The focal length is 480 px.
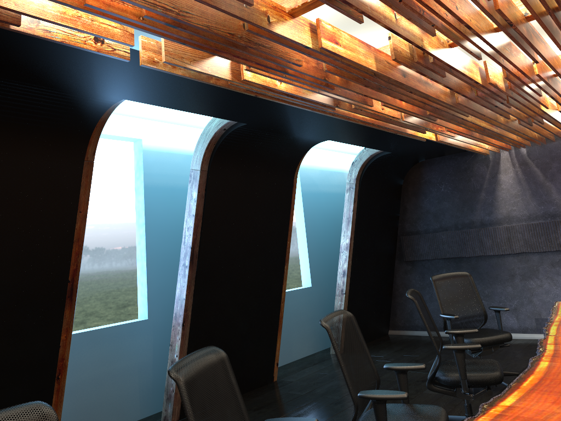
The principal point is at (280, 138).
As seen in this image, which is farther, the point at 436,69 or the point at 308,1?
the point at 436,69

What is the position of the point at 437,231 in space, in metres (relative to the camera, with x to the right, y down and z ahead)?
(2.80, 1.65, 8.57)

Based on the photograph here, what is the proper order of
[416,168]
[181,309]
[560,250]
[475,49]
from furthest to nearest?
[416,168], [560,250], [181,309], [475,49]

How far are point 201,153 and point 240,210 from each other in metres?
0.93

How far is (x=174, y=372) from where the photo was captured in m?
2.15

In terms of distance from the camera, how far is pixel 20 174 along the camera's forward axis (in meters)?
3.89

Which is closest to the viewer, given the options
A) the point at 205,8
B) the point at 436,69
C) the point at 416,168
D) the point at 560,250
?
the point at 205,8

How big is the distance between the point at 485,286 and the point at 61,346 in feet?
21.4

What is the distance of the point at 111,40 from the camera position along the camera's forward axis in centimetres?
269

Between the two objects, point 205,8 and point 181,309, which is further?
point 181,309

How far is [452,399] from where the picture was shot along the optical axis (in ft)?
16.6

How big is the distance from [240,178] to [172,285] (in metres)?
1.69

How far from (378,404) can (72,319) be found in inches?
112

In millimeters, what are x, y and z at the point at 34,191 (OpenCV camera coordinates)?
(-2037, 436, 3984)

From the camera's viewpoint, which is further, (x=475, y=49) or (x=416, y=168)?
(x=416, y=168)

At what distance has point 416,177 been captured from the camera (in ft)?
29.3

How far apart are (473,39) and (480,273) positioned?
5978mm

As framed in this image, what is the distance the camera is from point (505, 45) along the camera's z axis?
364 centimetres

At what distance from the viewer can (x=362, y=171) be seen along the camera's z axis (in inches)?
312

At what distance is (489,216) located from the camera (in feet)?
26.3

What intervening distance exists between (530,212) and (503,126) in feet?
7.72

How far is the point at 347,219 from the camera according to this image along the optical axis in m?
7.88

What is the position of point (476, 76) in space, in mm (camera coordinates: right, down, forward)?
(1675, -528, 4097)
